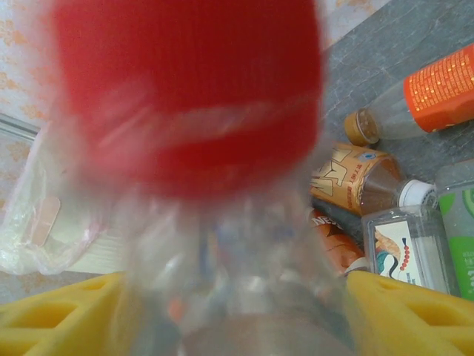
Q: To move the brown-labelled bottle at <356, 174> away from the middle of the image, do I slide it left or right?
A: right
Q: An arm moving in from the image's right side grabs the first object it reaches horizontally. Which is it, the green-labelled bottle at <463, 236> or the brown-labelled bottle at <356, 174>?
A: the green-labelled bottle
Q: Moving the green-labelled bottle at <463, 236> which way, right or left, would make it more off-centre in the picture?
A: right
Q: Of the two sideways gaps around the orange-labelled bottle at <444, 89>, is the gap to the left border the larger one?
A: yes
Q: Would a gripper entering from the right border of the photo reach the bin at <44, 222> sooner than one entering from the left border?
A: no
